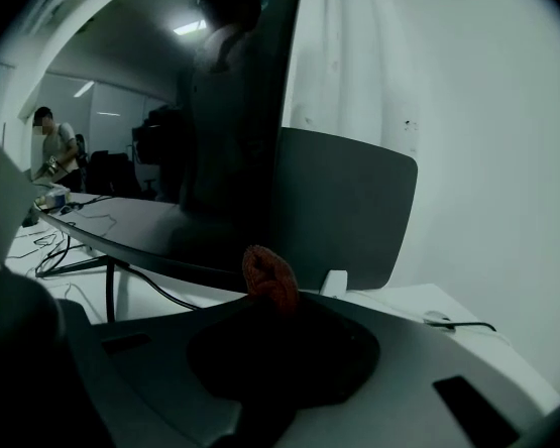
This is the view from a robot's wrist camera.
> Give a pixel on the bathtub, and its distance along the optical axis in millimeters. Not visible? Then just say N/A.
N/A
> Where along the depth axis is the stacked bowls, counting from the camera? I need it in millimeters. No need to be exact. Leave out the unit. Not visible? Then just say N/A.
N/A
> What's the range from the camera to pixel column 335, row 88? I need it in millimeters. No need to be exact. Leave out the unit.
186
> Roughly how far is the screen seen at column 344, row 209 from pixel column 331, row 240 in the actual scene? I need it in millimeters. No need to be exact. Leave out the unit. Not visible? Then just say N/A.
48
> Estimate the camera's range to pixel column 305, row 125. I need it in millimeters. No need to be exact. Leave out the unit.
197
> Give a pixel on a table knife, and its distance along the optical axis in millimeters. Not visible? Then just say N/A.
N/A
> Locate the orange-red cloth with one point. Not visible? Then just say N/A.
column 269, row 274
